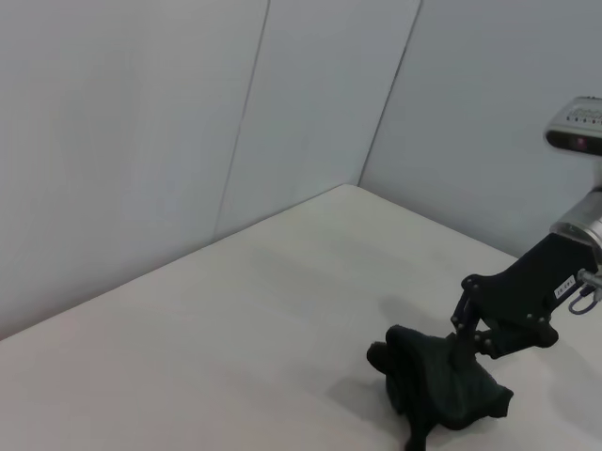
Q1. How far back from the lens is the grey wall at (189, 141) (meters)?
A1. Approx. 0.52 m.

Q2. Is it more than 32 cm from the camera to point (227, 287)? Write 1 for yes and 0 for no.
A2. 1

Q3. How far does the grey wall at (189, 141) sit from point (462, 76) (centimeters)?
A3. Approx. 47 cm.

